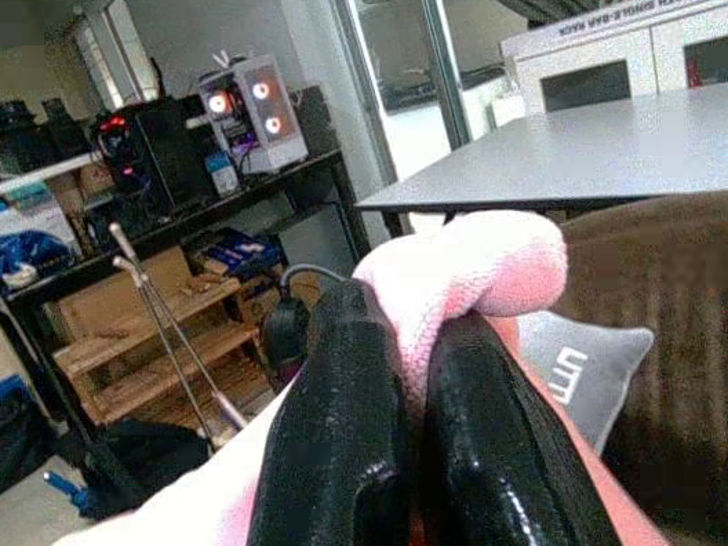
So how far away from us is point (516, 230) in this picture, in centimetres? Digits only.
9.1
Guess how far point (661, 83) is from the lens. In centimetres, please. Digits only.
126.4
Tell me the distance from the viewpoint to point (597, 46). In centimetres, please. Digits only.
132.0
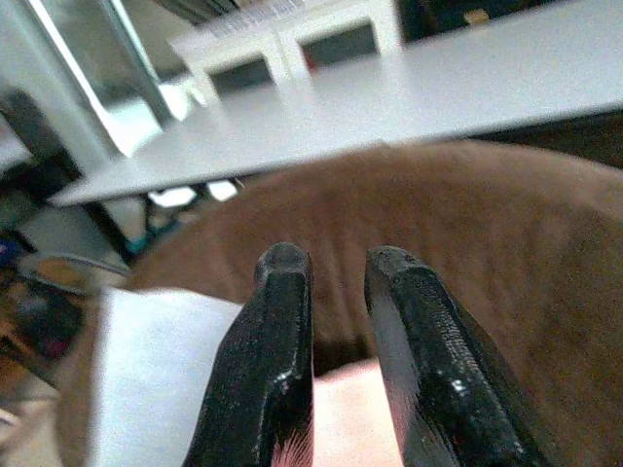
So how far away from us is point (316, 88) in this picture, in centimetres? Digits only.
100.8
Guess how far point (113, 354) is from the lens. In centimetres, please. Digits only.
42.8
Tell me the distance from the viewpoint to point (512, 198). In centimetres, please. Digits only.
42.5
